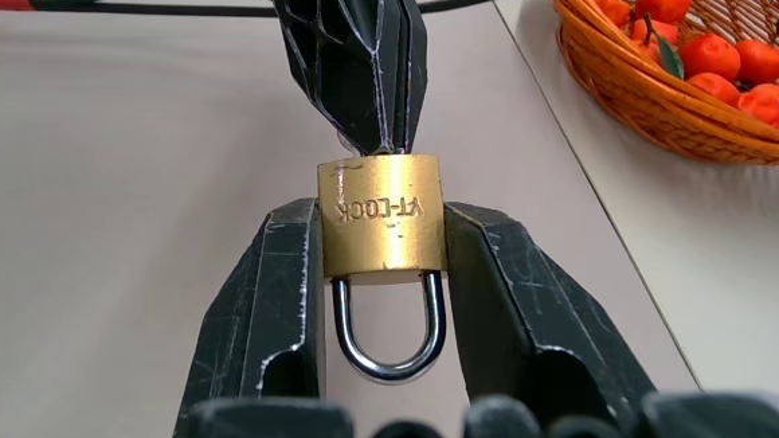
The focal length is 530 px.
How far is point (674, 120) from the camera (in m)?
0.328
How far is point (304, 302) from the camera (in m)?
0.067
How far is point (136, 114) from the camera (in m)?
0.259
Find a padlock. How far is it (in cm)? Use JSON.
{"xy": [380, 202], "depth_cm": 10.1}
